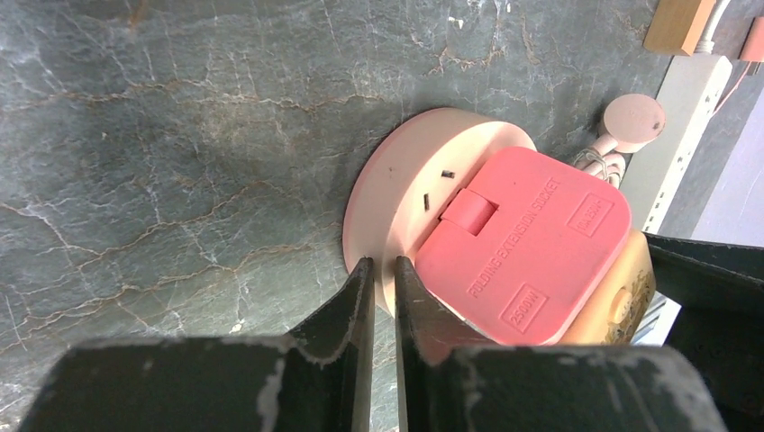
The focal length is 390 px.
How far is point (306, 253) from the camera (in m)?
0.157
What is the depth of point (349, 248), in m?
0.161
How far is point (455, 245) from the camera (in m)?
0.144
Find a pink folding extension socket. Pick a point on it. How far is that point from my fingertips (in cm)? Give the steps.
Where the fingertips would meet: at (383, 266), depth: about 14.9 cm
Pink folding extension socket: at (521, 249), depth: about 13.5 cm
Ahead = object depth - fingertip depth = 13.5 - 14.9 = -1.4 cm
Right of the fingertips: about 4.8 cm
Down from the fingertips: about -0.7 cm
Total distance = sqrt(ahead^2 + right^2 + down^2) = sqrt((-1.4)^2 + 4.8^2 + (-0.7)^2) = 5.0 cm
